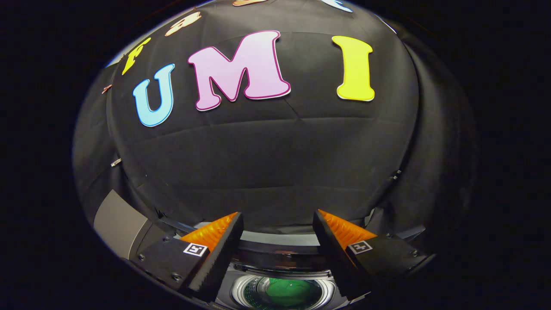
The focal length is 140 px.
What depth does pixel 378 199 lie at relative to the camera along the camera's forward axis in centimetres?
67.2

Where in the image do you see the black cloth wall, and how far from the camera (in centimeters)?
(275, 163), 56.8 centimeters

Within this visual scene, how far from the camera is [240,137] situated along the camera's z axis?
512 mm

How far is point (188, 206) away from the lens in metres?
0.78

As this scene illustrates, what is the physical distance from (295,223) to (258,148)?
58.8 centimetres

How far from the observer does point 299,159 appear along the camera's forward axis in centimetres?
55.3

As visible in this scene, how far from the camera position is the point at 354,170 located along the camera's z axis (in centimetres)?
57.1

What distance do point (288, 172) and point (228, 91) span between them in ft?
1.42

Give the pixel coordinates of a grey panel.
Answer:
(120,224)

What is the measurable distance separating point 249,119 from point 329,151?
0.33m

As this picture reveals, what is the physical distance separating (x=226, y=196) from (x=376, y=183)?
80.0cm

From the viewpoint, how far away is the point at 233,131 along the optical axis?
49.9 centimetres

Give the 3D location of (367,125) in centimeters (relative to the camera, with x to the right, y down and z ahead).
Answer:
(35.0, -16.0, 46.2)

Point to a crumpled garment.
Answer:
(286, 292)

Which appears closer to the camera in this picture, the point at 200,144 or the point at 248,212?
the point at 200,144

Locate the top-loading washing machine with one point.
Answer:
(241,289)

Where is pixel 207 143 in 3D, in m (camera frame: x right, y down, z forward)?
(-0.294, -0.082, 0.529)

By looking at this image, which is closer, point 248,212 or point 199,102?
point 199,102

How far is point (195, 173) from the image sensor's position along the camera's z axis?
616mm

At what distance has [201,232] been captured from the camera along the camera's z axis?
0.303 feet
